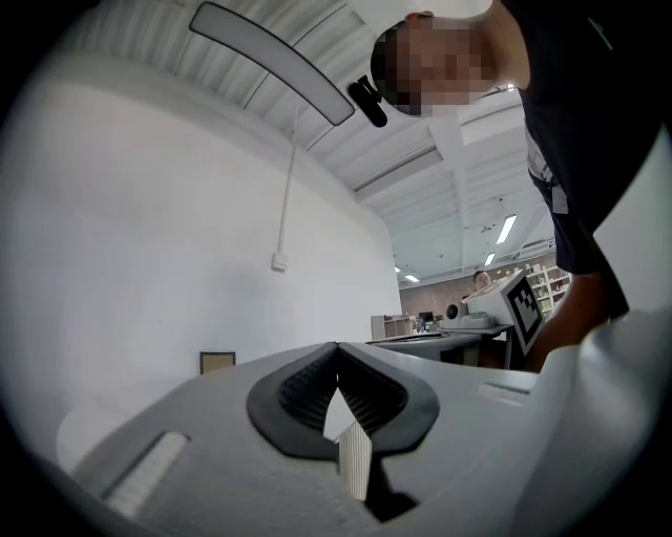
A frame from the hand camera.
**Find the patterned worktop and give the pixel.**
I can't see the patterned worktop here.

**From the camera, how far is the small brown wall panel in meters? No need to be exact.**
0.5 m

